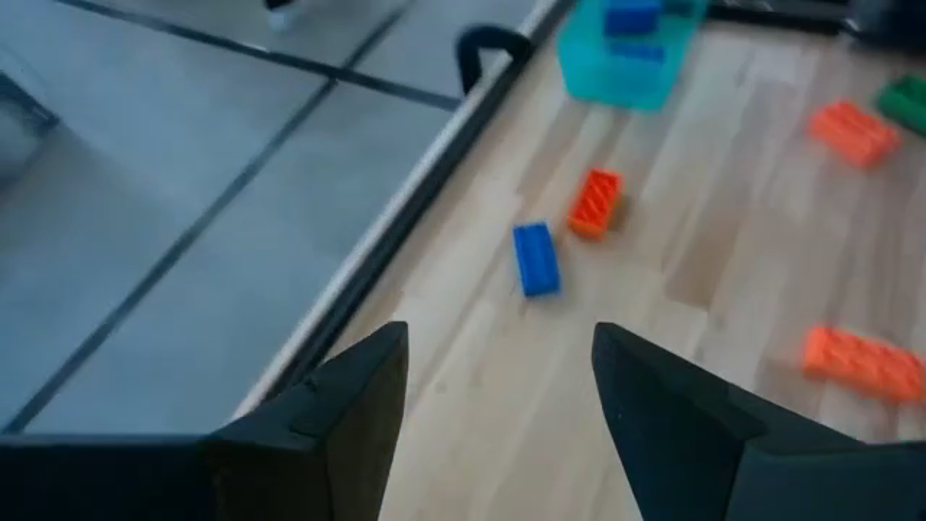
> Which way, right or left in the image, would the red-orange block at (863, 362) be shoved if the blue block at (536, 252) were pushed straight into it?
right
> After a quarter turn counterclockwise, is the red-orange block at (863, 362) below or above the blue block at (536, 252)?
above
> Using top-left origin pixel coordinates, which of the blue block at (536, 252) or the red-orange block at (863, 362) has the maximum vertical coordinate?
the red-orange block
